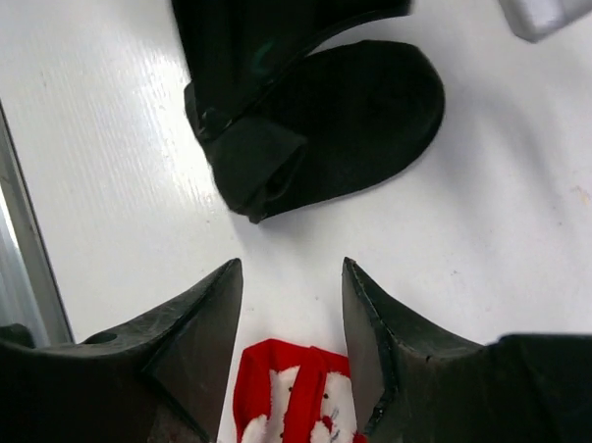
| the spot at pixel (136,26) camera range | 26.1 cm |
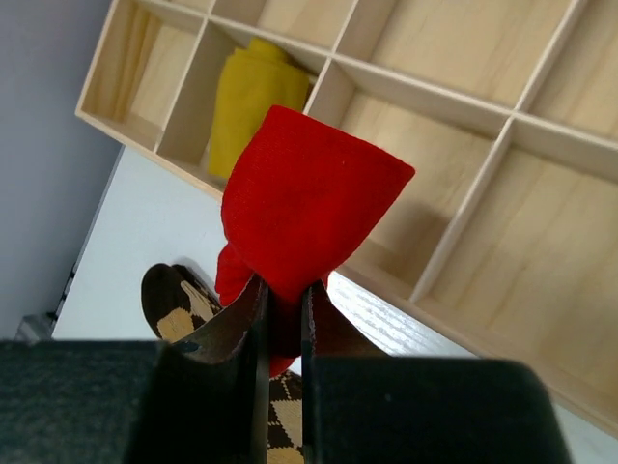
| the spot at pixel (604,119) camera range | 20.3 cm |
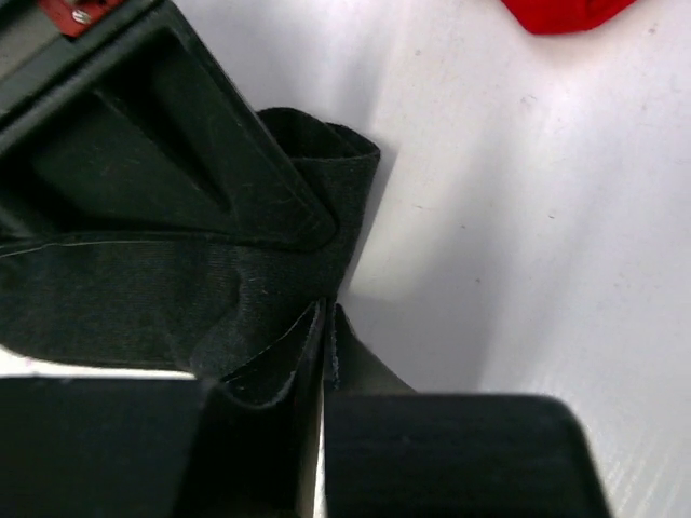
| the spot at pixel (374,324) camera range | 15.2 cm |
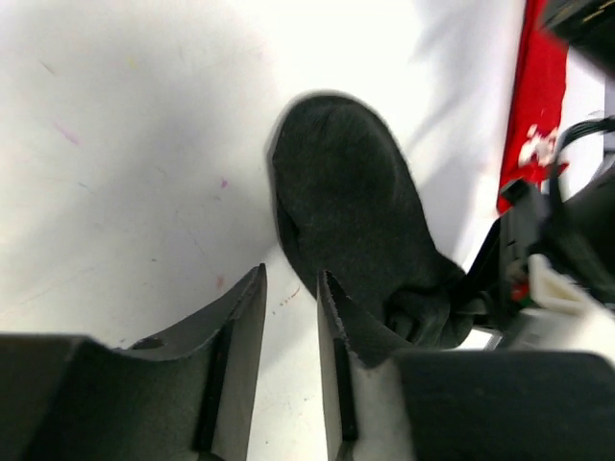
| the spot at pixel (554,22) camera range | 11.7 cm |
